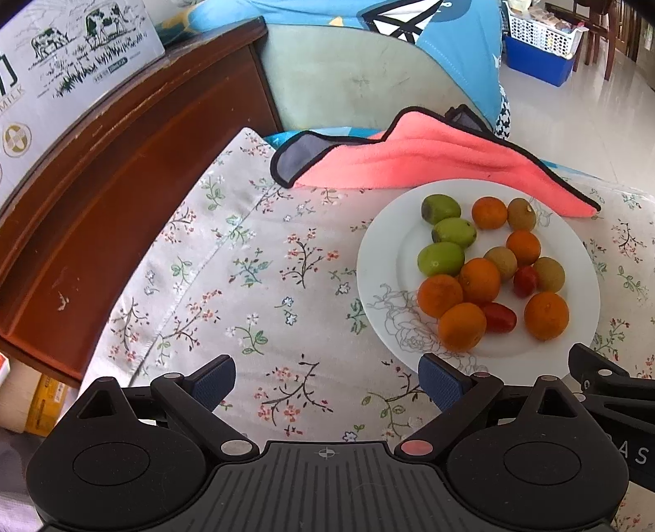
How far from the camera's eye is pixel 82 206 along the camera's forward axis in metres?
0.204

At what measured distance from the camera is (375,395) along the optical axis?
0.189m

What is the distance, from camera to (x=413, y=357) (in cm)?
18.5

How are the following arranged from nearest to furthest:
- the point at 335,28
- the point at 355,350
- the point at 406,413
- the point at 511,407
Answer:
the point at 511,407 < the point at 406,413 < the point at 355,350 < the point at 335,28

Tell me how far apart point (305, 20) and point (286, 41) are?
45 mm

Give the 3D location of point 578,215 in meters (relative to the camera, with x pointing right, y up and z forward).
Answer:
(0.254, 0.056, 0.234)

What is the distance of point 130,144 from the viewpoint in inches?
9.20

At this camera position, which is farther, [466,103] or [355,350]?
[466,103]

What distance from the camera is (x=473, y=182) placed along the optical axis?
0.880ft

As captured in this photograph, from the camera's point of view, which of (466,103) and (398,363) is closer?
(398,363)

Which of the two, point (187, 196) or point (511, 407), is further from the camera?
point (187, 196)

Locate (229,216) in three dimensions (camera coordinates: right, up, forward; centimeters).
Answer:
(-10.4, 5.4, 31.4)

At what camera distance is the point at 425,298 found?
0.645ft

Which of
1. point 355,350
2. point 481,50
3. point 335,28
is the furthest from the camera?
point 335,28

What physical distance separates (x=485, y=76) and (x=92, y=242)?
0.440 meters

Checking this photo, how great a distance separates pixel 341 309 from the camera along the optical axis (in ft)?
0.762

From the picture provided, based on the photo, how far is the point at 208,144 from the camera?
0.326m

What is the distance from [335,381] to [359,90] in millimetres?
348

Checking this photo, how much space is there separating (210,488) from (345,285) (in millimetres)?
206

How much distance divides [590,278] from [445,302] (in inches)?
5.49

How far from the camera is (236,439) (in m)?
0.062

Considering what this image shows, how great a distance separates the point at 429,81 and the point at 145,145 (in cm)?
31.8

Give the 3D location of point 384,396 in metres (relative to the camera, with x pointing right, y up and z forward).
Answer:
(0.037, -0.085, 0.187)
